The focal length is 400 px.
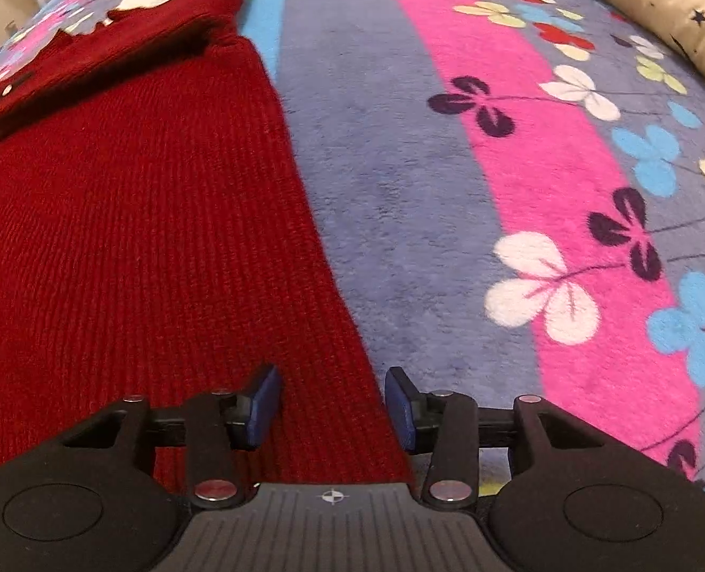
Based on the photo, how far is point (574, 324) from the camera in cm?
17.3

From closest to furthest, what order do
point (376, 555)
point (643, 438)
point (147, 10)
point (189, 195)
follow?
point (376, 555) < point (643, 438) < point (189, 195) < point (147, 10)

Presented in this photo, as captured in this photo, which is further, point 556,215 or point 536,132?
point 536,132

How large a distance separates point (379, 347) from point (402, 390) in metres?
0.066

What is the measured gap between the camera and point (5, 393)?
132mm

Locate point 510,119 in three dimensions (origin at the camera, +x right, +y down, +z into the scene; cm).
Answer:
(10.8, -11.1, 23.7)

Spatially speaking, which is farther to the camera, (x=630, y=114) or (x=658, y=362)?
(x=630, y=114)

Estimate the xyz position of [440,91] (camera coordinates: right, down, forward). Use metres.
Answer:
(0.063, -0.137, 0.253)

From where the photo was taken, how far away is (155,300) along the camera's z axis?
0.171 metres

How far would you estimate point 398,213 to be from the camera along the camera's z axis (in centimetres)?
20.3

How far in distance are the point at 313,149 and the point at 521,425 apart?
196 mm

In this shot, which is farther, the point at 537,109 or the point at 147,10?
the point at 147,10

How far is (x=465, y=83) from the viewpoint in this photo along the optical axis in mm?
257

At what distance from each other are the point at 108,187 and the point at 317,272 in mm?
151

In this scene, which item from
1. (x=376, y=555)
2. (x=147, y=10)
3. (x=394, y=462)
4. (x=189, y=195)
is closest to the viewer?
(x=376, y=555)

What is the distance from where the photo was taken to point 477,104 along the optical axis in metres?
0.245

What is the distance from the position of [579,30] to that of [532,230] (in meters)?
0.325

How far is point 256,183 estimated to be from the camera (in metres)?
0.199

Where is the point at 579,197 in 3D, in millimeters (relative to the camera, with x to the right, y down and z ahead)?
(136, -52, 206)

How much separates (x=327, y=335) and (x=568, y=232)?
145 millimetres

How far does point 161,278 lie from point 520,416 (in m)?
0.164

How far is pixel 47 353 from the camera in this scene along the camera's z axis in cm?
15.5

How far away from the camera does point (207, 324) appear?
164mm
